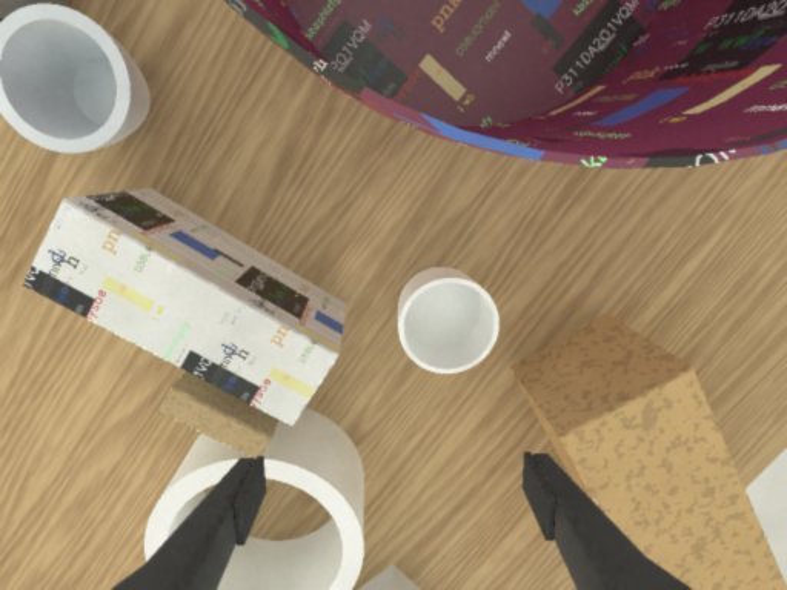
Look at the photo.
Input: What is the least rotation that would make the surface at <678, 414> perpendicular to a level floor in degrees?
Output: About 90°
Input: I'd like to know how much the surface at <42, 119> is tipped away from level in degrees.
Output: About 80°
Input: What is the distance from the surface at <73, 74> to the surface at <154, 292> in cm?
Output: About 10.5cm
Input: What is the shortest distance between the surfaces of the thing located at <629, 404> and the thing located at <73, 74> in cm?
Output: About 19.4cm
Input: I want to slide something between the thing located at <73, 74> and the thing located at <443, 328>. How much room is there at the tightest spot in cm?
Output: About 12.4cm
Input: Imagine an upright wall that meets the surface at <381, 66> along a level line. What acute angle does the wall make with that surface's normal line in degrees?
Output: About 0°
